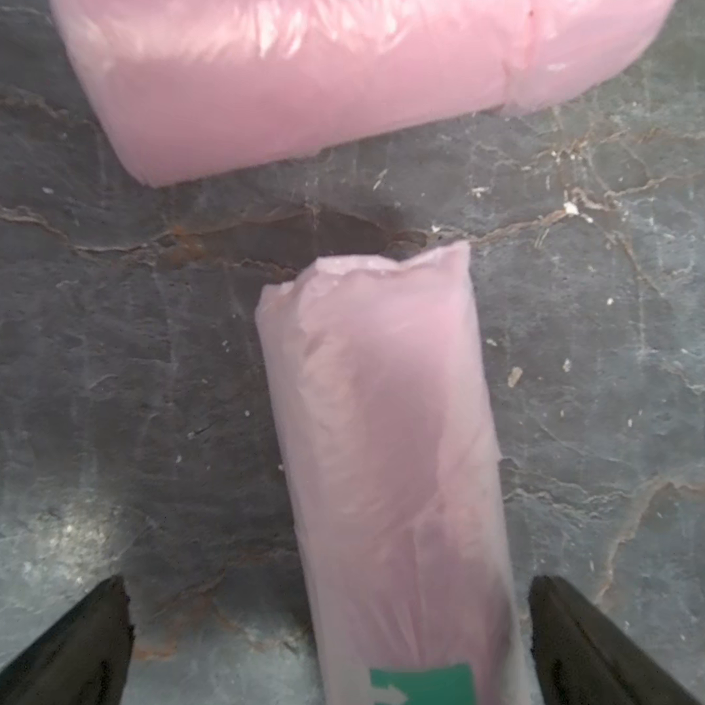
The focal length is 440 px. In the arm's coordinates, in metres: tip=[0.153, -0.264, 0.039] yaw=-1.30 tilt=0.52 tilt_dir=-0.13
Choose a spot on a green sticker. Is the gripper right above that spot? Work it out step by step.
Green sticker: at (420, 695)
Where the gripper would land: (324, 607)
Gap right in the picture: about 0.017 m
Gap up in the picture: about -0.011 m
Picture right, in the arm's axes = (cos(yaw), sin(yaw)) = (cos(-1.30), sin(-1.30)) = (0.267, -0.964)
Picture up, in the arm's axes = (-sin(yaw), cos(yaw)) = (0.964, 0.267)
Move = gap right * picture right + gap up * picture up = 0.017 * (0.267, -0.964) + (-0.011) * (0.964, 0.267) = (-0.006, -0.019) m
Goal = tip + move = (0.153, -0.264) + (-0.006, -0.019) = (0.147, -0.283) m
Length of the move = sqrt((-0.006)^2 + (-0.019)^2) = 0.01992 m
Lined up (within 0.02 m)? 0.01992 < 0.02, so yes
